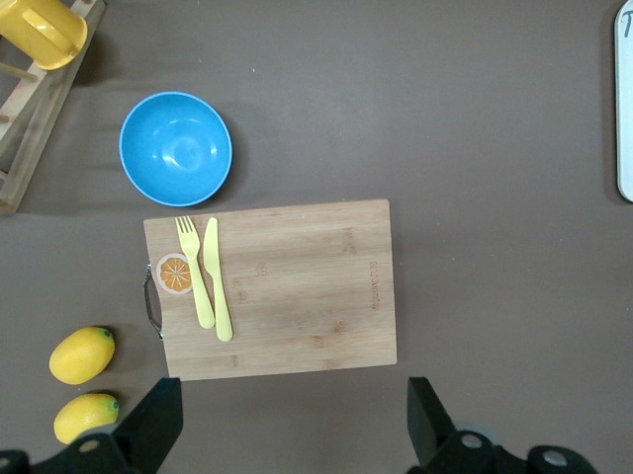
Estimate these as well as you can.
> How far forward along the gripper's pointing direction does the cutting board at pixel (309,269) sit relative to the gripper's fingertips?
The fingertips would draw even with the cutting board after a forward move of 361 mm.
